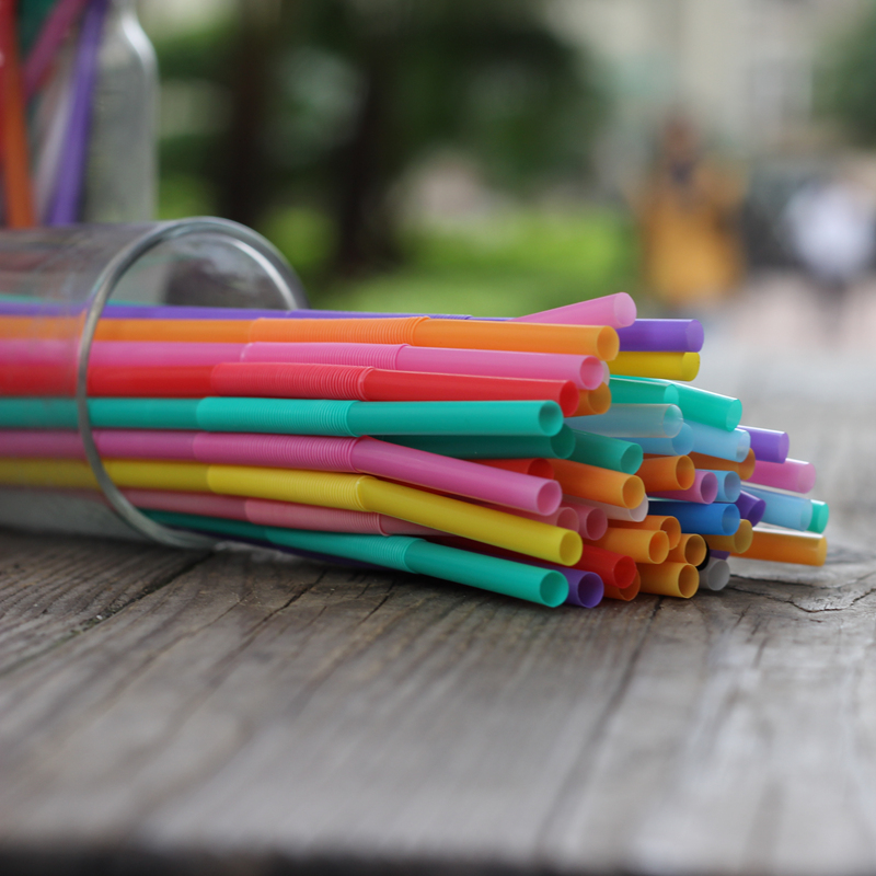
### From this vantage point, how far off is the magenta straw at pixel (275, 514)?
0.340 metres

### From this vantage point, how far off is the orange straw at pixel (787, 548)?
0.347 metres

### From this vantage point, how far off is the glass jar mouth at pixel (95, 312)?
0.355 metres

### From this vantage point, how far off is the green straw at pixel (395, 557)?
0.325 metres

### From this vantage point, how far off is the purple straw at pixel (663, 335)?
0.322 metres

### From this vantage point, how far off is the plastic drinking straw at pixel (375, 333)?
0.334 metres

